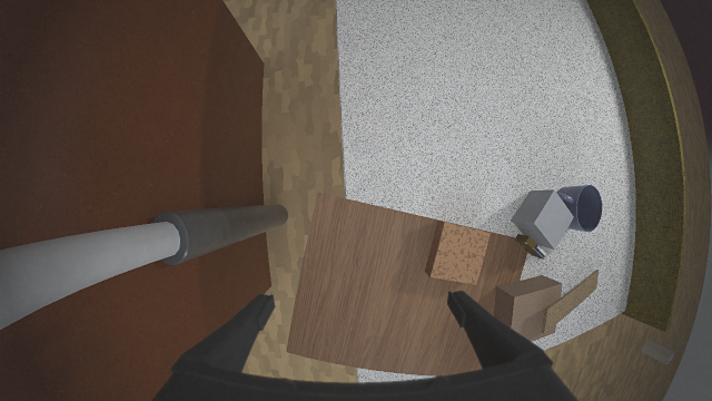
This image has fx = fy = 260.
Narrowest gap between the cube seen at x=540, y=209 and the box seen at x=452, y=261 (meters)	0.058
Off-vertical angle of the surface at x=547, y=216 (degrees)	90
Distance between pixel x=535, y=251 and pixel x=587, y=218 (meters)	0.143
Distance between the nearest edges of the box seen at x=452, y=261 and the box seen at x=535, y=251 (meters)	0.068
